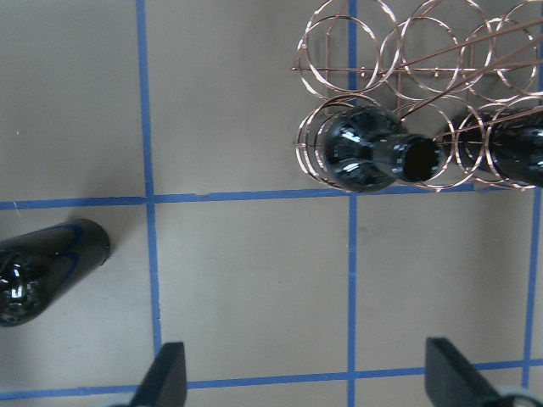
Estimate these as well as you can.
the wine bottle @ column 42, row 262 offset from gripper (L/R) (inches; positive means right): -8
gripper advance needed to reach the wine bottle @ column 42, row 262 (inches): 6
